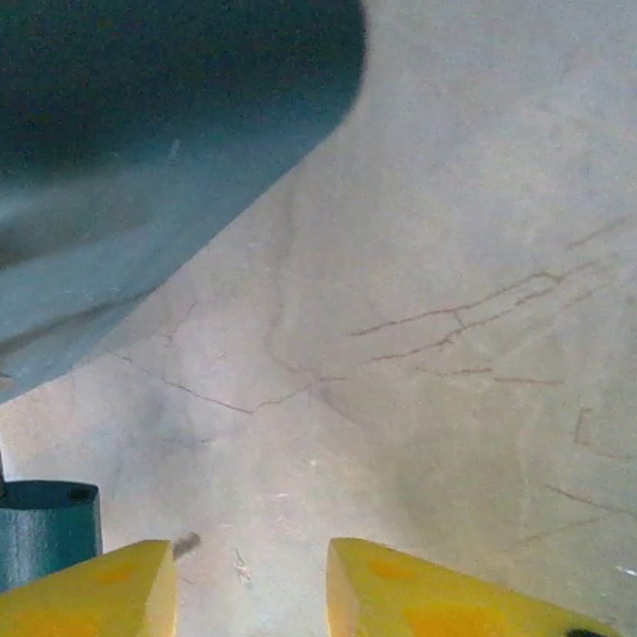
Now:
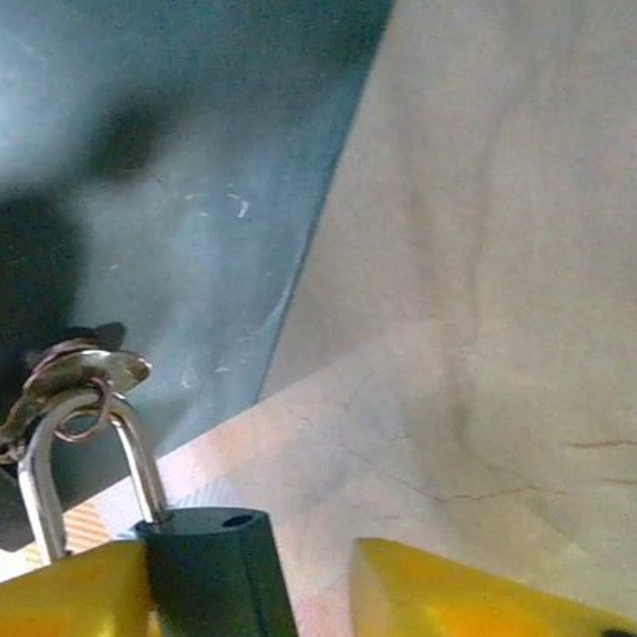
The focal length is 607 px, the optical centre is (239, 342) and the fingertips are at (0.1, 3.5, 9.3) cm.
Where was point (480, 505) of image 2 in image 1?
[280, 407]
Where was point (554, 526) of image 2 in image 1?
[338, 411]
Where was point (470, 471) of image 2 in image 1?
[274, 377]
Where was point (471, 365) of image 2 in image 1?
[281, 279]
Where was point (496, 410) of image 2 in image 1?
[298, 315]
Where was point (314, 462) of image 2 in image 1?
[133, 402]
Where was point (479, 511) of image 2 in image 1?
[279, 413]
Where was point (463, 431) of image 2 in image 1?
[271, 340]
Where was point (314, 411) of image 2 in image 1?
[138, 350]
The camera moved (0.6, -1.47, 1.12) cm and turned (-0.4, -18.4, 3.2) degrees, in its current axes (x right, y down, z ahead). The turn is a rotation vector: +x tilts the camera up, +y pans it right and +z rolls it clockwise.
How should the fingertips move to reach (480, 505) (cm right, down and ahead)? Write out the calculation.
Same point in image 1: (280, 407)
Lens distortion: small
Without the rotation = (280, 407) rotated by (0.4, 18.4, -3.2) degrees = (491, 399)
Parallax in y = 399 - 505 = -106 px
Pixels from centre = 399 - 342 = 57 px
Depth = (focal length · move down - pixels from centre · move ahead) / parallax = (607 · (-1.47) - 57 · 1.12) / (-106) = (-892.29 - 63.84) / (-106) = -956.13 / (-106) = 9.0 cm
Right of the camera = (x - centre x) · depth / focal length = (480 - 239) · 9.0 / 607 = 3.6 cm
Down from the camera = (y - centre y) · depth / focal length = (505 - 342) · 9.0 / 607 = 2.4 cm
Offset = (right, down, depth) - fingertips = (3.6, 2.4, 9.0) - (0.1, 3.5, 9.3) = (3.5, -1.1, -0.3) cm
Is that point where the fingertips would close? maybe
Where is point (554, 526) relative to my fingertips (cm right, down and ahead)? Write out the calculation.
Same point in image 1: (338, 411)
Lens distortion: small
Without the rotation = (338, 411) rotated by (0.4, 18.4, -3.2) degrees = (561, 402)
Parallax in y = 402 - 526 = -124 px
Pixels from centre = 402 - 342 = 60 px
Depth = (focal length · move down - pixels from centre · move ahead) / parallax = (607 · (-1.47) - 60 · 1.12) / (-124) = (-892.29 - 67.2) / (-124) = -959.49 / (-124) = 7.7 cm
Right of the camera = (x - centre x) · depth / focal length = (554 - 239) · 7.7 / 607 = 4.0 cm
Down from the camera = (y - centre y) · depth / focal length = (526 - 342) · 7.7 / 607 = 2.3 cm
Offset = (right, down, depth) - fingertips = (4.0, 2.3, 7.7) - (0.1, 3.5, 9.3) = (3.9, -1.2, -1.6) cm
Is that point where the fingertips would close? maybe
